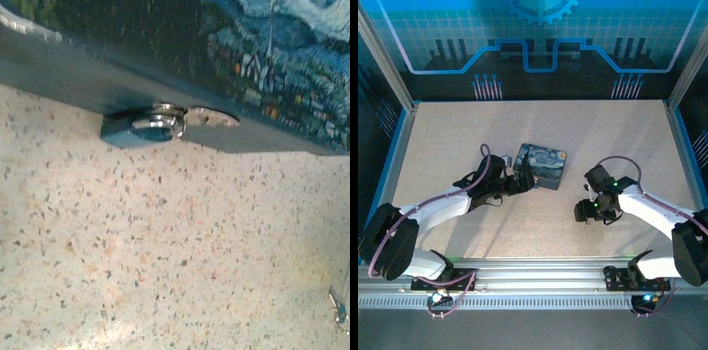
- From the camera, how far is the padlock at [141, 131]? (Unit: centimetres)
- 16.5 cm
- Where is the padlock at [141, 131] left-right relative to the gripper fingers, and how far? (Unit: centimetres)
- 1.1 cm left
